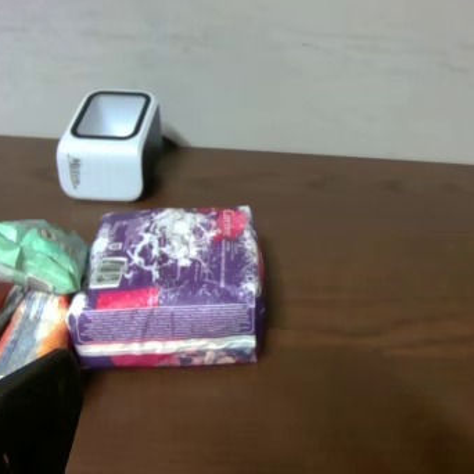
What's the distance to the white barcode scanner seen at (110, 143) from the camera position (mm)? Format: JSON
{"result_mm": 454}
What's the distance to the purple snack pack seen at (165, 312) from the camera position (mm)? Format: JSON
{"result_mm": 270}
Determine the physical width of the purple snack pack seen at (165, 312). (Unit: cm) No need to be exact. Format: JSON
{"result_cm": 11}
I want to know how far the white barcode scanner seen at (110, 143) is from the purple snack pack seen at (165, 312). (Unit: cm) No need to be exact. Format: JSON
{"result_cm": 25}
